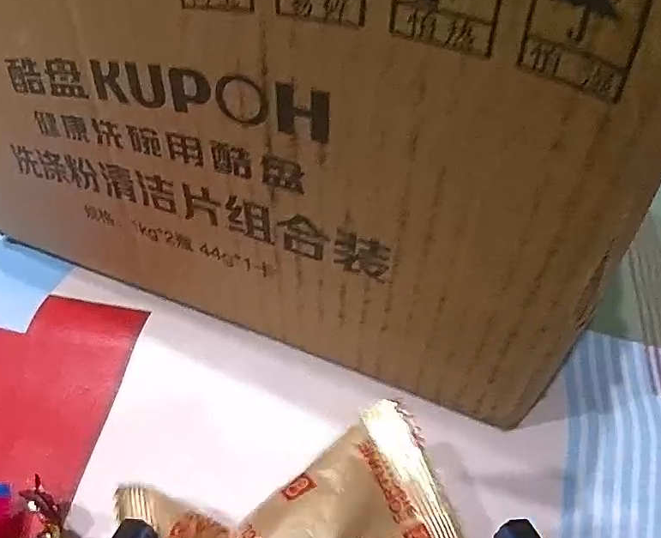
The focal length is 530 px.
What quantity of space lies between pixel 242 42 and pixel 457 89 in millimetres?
42

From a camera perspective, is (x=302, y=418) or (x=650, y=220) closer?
(x=302, y=418)

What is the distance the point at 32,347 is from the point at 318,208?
0.125 meters

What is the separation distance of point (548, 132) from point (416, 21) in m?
0.028

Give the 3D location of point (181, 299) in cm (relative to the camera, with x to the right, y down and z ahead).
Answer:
(-5.1, 0.9, 17.6)

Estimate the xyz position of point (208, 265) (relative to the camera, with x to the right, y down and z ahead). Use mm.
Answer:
(-36, -2, 155)

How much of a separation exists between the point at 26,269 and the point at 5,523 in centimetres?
11.8

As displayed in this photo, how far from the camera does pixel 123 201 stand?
0.493 feet

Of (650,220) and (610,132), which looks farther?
(650,220)

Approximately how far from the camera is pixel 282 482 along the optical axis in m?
0.141

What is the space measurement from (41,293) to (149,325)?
0.054 metres

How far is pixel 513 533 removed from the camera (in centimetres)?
9.9

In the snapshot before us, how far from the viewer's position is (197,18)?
0.096m

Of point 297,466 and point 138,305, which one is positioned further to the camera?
point 138,305

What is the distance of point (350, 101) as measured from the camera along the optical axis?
9.7cm

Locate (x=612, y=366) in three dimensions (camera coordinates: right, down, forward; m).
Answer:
(0.103, 0.031, 0.172)

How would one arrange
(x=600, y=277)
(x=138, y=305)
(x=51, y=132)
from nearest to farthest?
(x=600, y=277) → (x=51, y=132) → (x=138, y=305)

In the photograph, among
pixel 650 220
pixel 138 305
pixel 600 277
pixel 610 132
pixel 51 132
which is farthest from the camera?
pixel 650 220

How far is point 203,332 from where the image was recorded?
17.5cm

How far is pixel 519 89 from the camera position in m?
0.081

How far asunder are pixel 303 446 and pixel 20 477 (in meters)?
0.093

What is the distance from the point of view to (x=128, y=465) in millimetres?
143

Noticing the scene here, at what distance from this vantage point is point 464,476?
0.142m
